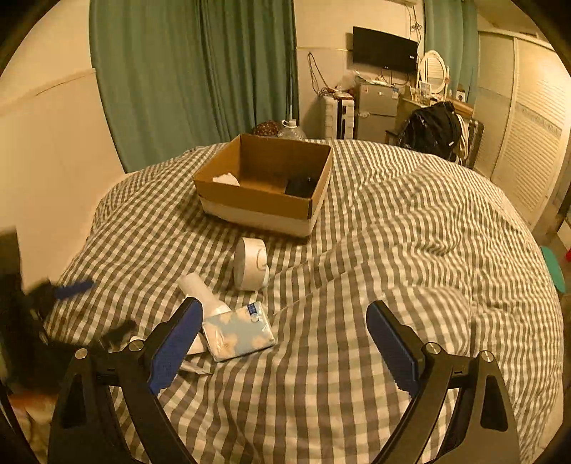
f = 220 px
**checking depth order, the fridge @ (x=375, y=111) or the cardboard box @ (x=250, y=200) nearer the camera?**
the cardboard box

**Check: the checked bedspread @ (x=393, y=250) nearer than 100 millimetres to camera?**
no

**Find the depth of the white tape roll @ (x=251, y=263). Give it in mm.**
about 278 millimetres

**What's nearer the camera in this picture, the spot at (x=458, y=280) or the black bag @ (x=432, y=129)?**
the spot at (x=458, y=280)

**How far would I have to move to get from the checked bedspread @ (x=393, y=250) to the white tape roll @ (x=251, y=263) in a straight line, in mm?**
about 185 millimetres

